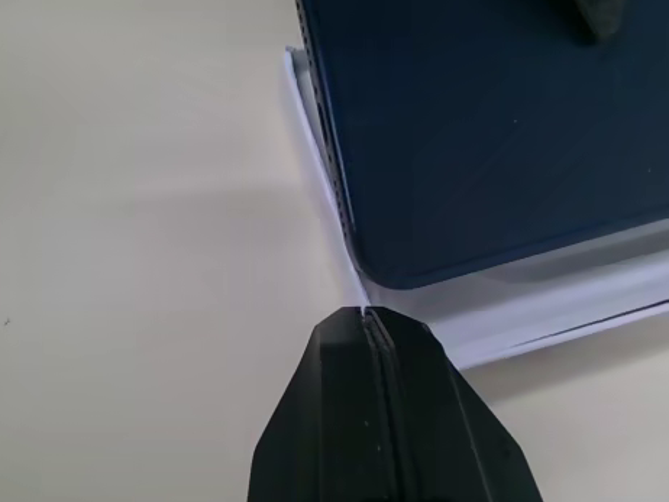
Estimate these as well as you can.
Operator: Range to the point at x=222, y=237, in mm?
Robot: 136 mm
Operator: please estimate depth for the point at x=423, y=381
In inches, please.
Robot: 2.8 in
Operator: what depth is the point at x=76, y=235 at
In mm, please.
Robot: 134 mm
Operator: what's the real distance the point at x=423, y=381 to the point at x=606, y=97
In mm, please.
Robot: 91 mm
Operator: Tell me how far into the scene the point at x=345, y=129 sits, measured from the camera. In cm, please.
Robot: 11.9 cm
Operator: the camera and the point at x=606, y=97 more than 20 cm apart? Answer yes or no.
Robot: No
